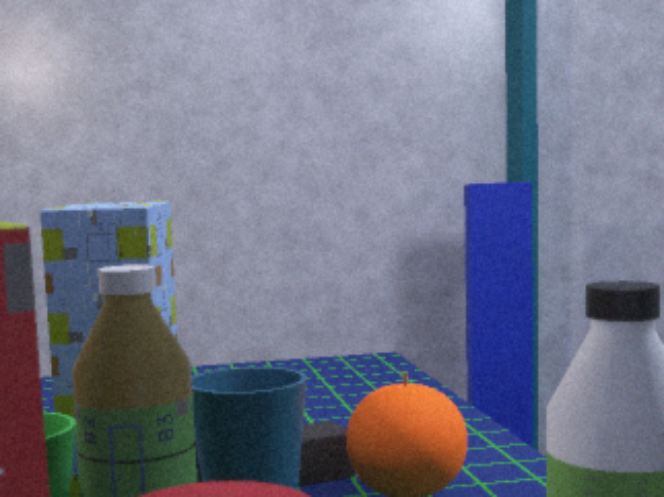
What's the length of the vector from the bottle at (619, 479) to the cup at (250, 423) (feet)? 0.8ft.
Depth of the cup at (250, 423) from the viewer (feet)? 2.0ft.
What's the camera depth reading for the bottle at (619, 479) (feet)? 1.4ft.
